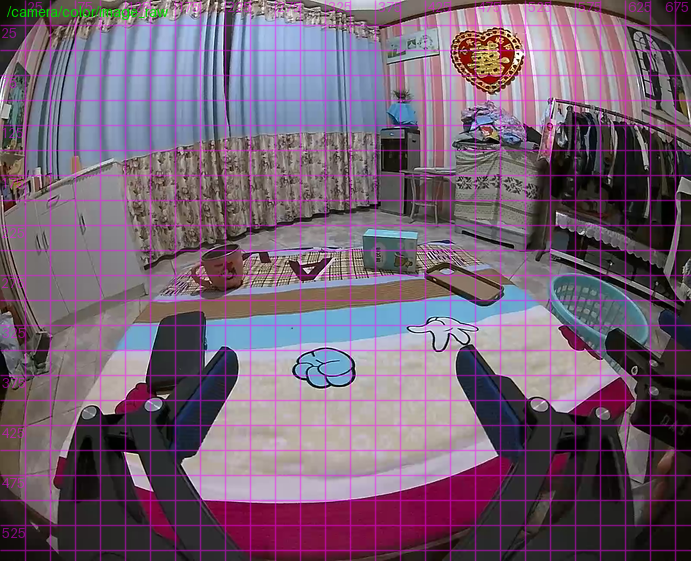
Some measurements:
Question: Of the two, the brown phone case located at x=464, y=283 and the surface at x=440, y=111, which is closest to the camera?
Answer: the brown phone case located at x=464, y=283

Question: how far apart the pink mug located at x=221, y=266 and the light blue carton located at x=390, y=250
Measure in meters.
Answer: 0.319 metres

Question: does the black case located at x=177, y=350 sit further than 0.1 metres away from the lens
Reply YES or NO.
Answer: YES

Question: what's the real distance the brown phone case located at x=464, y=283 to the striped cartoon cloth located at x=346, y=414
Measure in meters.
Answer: 0.338 metres

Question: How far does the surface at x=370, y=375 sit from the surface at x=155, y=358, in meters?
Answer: 0.275 metres

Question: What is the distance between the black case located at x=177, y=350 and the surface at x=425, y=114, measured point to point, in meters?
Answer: 3.232 metres

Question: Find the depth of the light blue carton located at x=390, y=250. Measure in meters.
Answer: 0.517 metres

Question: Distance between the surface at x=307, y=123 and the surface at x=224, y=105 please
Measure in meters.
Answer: 0.903 metres

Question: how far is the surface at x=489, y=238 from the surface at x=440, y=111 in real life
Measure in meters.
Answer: 1.552 metres

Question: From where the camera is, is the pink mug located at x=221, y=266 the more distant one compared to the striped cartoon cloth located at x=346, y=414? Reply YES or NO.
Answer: YES

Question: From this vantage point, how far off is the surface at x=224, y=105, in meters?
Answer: 1.823 metres

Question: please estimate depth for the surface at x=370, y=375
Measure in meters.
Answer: 0.279 metres

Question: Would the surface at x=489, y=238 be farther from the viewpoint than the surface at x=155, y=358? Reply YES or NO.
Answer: YES

